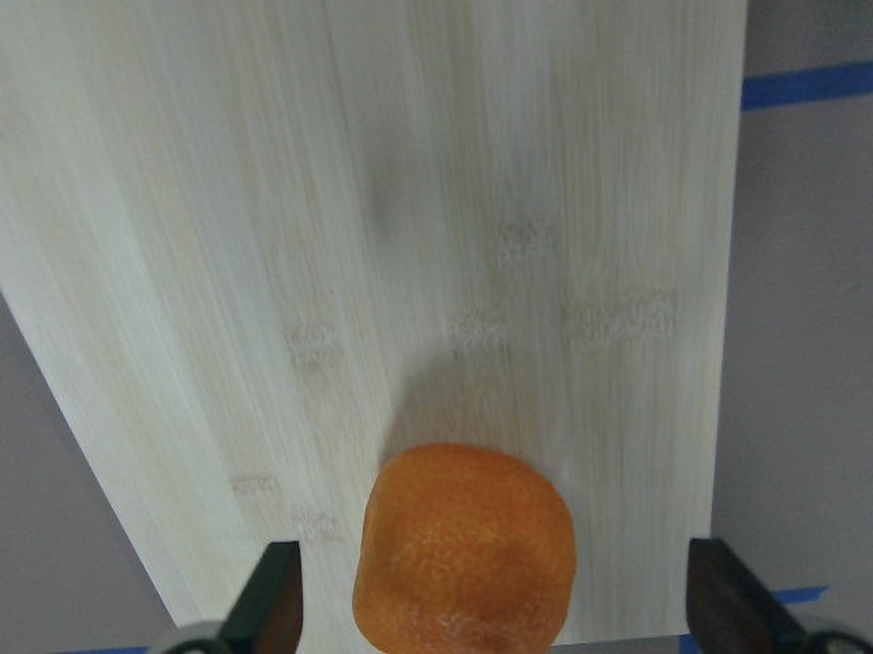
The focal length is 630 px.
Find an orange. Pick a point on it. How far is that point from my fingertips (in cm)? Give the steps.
Where the fingertips would meet: pixel (489, 556), depth ≈ 16.0 cm
Orange: pixel (468, 564), depth ≈ 18.5 cm
Forward = object depth - fingertip depth = 18.5 - 16.0 = 2.5 cm
Right of the fingertips ≈ -0.4 cm
Down from the fingertips ≈ 1.1 cm
Straight-line distance = sqrt(forward^2 + right^2 + down^2) = sqrt(2.5^2 + (-0.4)^2 + 1.1^2) = 2.8 cm
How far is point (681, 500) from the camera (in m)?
0.252
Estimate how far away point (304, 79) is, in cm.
17.6
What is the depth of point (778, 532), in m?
0.270
